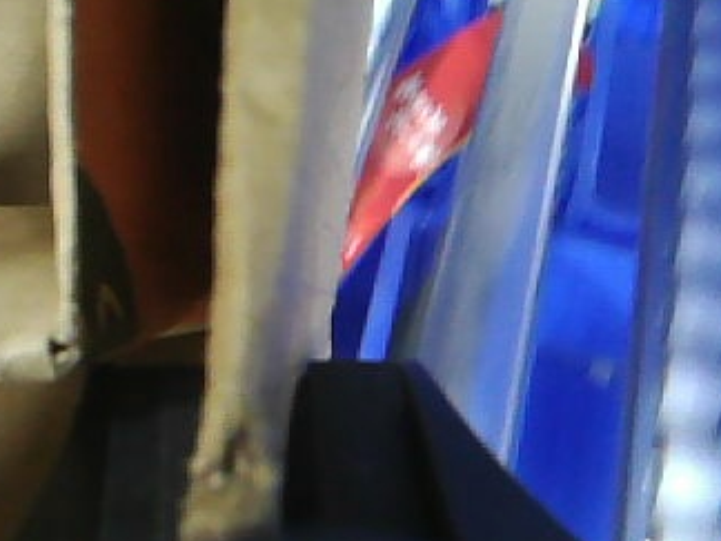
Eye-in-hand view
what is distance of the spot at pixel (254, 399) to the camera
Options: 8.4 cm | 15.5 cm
8.4 cm
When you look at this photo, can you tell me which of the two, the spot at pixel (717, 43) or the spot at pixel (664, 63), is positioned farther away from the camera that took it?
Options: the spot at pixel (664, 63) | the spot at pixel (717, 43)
the spot at pixel (717, 43)
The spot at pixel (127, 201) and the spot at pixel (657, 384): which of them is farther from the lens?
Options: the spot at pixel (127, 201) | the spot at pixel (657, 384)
the spot at pixel (657, 384)
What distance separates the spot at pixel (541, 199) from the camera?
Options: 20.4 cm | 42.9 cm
42.9 cm
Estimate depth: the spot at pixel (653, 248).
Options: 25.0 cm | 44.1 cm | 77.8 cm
44.1 cm
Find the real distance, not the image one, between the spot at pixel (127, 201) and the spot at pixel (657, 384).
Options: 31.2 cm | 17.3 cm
31.2 cm
